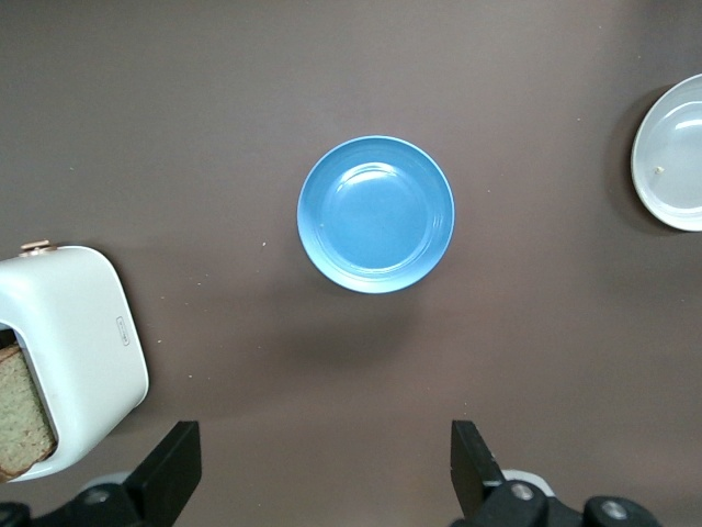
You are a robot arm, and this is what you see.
- Find the depth of the blue plate located at <376, 213>. Use centimeters.
- roughly 55.4 centimetres
- Find the depth of the white toaster located at <78, 350>. Use centimeters.
- roughly 44.6 centimetres
- Find the depth of the spot at pixel <675, 121>. Use centimeters.
- roughly 54.6 centimetres
- Find the depth of the spot at pixel <291, 423>. Use centimeters.
- roughly 61.2 centimetres
